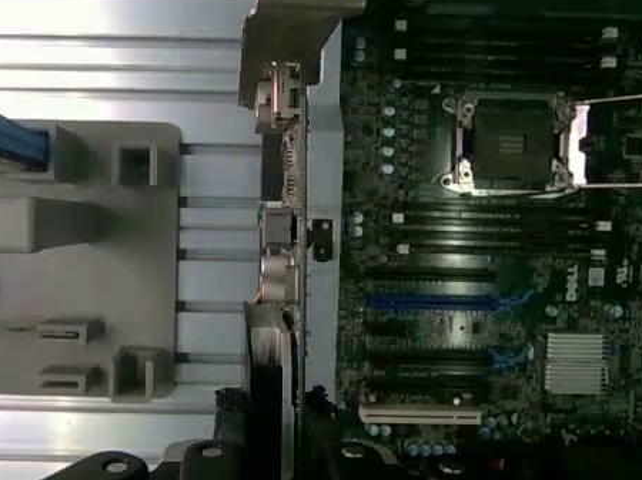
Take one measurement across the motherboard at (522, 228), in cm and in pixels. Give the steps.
Real size: about 30.8 cm
Opposite edges: (519, 440), (525, 20)
Apparent size = sqrt((525 - 519)^2 + (440 - 20)^2) = 420 px
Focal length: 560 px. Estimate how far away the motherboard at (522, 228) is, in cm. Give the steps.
Distance = focal length * real size / apparent size = 560 * 30.8 / 420 = 41.1 cm
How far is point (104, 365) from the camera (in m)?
0.425
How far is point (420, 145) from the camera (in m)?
0.404
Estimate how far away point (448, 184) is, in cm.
40.6
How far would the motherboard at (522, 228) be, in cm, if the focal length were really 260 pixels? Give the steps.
Distance = focal length * real size / apparent size = 260 * 30.8 / 420 = 19.1 cm
